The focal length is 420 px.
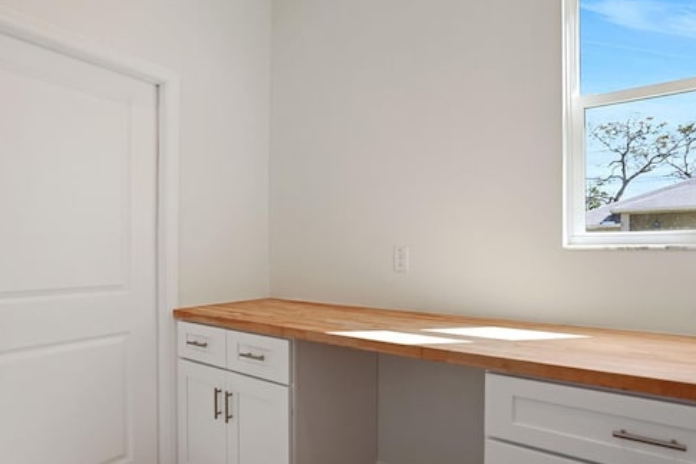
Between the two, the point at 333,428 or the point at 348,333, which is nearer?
the point at 348,333

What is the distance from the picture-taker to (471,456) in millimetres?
1795

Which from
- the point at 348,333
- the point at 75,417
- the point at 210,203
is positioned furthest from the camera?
the point at 210,203

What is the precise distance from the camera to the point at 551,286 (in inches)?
64.6

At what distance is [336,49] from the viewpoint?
2.30 meters

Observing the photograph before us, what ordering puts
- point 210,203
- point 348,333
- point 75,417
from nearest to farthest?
point 348,333, point 75,417, point 210,203

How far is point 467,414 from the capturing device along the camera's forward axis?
1822 millimetres

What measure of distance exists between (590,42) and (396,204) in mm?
1074

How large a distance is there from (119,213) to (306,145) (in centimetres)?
101

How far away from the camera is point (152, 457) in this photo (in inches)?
80.1

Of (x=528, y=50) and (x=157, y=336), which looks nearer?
(x=528, y=50)

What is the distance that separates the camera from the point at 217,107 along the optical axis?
231 centimetres

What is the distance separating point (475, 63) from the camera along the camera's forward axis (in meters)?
1.84

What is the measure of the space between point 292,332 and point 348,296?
2.26ft

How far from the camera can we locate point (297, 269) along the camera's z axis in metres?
2.44

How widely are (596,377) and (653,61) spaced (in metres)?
1.30

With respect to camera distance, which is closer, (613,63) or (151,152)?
(613,63)

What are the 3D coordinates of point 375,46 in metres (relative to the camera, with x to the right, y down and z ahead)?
(0.15, -0.95, 2.16)

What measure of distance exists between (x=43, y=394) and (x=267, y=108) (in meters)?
1.80

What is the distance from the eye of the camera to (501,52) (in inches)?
70.0

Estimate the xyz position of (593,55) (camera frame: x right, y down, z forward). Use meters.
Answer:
(1.02, -0.73, 1.70)

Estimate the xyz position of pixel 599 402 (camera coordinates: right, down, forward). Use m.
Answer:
(0.63, 0.43, 1.01)

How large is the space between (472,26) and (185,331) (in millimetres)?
1926
